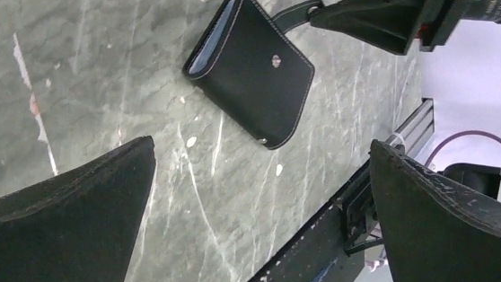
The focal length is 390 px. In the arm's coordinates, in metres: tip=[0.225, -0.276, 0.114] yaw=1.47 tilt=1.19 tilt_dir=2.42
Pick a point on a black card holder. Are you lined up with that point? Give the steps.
Black card holder: at (252, 72)
Going straight down, the gripper lands at: (109, 129)
Error right in the image ≈ 0.091 m
Error up in the image ≈ 0.033 m
Image right, in the arm's axes = (cos(yaw), sin(yaw)) = (cos(1.47), sin(1.47)) = (0.101, 0.995)
Image up, in the arm's axes = (-sin(yaw), cos(yaw)) = (-0.995, 0.101)
Move = error right × image right + error up × image up = 0.091 × (0.101, 0.995) + 0.033 × (-0.995, 0.101) = (-0.024, 0.094) m
New position = tip + move = (0.225, -0.276) + (-0.024, 0.094) = (0.201, -0.182) m
Distance to move = √((-0.024)² + 0.094²) = 0.097 m
Lined up (within 0.02 m)? 0.097 ≥ 0.02, so no
